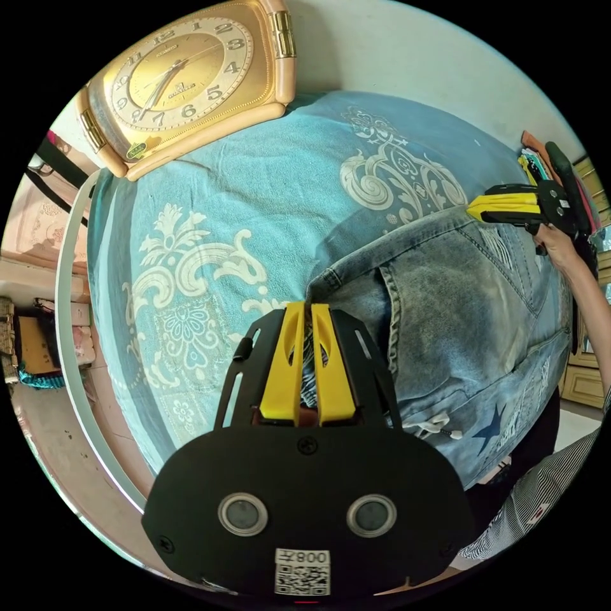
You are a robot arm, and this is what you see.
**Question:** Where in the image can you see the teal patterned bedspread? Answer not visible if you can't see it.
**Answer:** (210, 210)

